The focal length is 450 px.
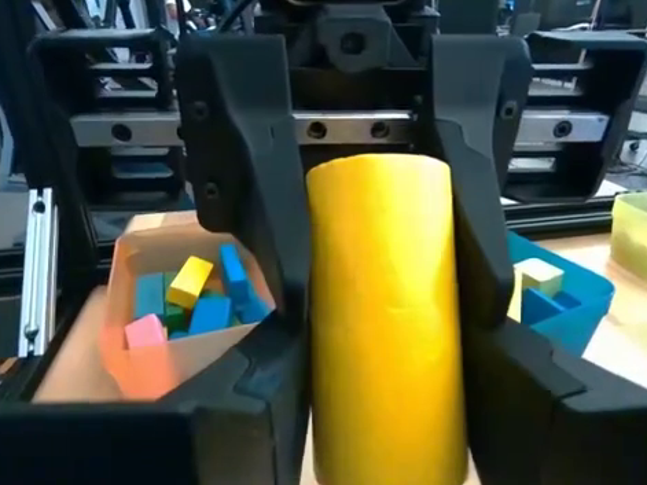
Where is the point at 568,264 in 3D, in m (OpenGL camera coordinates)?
(0.198, -0.018, -0.356)

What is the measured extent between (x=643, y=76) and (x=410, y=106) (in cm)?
7.0

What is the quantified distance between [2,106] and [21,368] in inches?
8.75

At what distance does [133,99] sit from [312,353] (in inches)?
3.95

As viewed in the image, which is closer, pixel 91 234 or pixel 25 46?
pixel 25 46

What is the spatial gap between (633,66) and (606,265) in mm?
423

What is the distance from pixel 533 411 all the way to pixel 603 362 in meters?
0.351

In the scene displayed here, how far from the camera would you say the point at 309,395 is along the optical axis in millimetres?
91

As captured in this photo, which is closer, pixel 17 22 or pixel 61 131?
pixel 61 131

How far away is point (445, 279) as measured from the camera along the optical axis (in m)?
0.086

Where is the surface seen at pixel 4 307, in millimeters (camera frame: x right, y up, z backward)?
(-308, -62, -432)

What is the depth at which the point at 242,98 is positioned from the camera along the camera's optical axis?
0.375ft

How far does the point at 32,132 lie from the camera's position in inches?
15.54

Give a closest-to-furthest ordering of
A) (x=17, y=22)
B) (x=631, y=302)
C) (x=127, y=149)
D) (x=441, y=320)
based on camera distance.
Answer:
(x=441, y=320) → (x=127, y=149) → (x=17, y=22) → (x=631, y=302)

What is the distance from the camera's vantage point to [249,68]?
11.5cm

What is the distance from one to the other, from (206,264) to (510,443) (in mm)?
387

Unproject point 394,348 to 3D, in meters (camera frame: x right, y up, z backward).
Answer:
(0.013, -0.019, -0.079)

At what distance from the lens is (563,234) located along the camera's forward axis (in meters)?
0.550

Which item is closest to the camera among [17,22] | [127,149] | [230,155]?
[230,155]

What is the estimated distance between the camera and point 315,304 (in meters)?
0.089

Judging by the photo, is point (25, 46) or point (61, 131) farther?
point (25, 46)

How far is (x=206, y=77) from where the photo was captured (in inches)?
4.54

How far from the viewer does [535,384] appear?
63 millimetres
